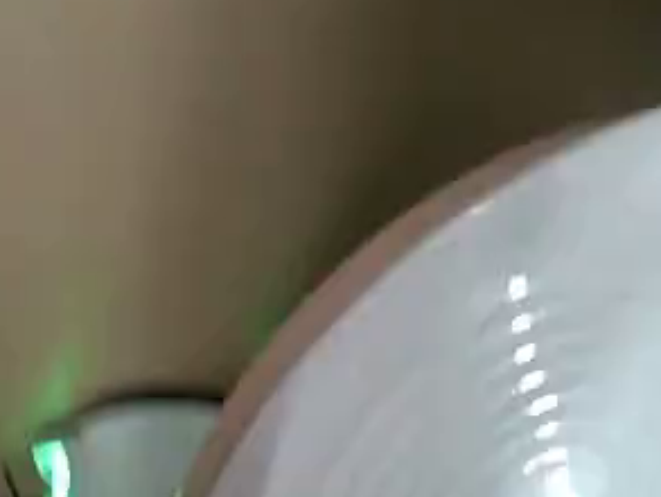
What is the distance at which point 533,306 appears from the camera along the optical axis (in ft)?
0.534

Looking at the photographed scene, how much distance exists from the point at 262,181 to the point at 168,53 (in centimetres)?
8.5

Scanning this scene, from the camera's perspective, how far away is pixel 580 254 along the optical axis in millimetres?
160

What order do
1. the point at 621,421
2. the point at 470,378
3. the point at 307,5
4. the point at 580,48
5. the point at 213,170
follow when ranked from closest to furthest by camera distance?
the point at 470,378, the point at 621,421, the point at 307,5, the point at 580,48, the point at 213,170

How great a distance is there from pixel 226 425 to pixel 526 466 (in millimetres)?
67

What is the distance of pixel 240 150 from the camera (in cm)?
39.0

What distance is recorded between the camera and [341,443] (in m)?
0.156

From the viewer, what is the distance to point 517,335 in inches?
6.51

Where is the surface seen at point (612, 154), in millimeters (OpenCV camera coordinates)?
(44, -14, 148)

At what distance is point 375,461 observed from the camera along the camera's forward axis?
0.532 feet

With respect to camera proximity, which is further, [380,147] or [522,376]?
[380,147]

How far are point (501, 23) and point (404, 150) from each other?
0.233 ft

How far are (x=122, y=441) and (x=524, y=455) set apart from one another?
1.344 feet

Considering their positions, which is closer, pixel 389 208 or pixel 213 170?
pixel 213 170

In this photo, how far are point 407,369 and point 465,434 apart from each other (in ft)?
0.080

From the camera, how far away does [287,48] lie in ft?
1.150

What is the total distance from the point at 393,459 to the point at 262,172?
0.835 feet

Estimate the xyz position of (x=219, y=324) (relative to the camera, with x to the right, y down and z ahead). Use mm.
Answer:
(-63, 43, 494)

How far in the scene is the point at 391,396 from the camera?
157 mm

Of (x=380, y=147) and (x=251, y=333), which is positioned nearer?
(x=380, y=147)

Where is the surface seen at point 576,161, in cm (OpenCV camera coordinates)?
(3.8, -1.3, 14.6)

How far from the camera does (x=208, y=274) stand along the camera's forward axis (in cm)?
45.7

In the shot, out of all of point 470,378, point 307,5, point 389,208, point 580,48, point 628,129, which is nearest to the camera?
point 628,129
